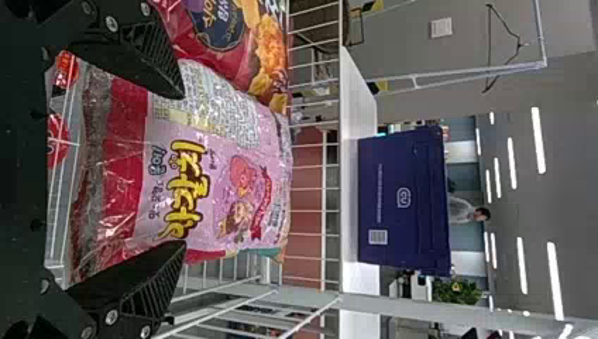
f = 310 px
the pink bag @ (203, 189) camera range ... 0.21 metres
range delta the spot at (391, 55) minus the spot at (531, 55) ... 0.40 metres
sensor-to-spot at (213, 298) distance ... 1.60 metres
which nearer the spot at (428, 235) vs the spot at (481, 50) ... The spot at (428, 235)
nearest pick (the spot at (404, 21), the spot at (358, 209)) ... The spot at (358, 209)
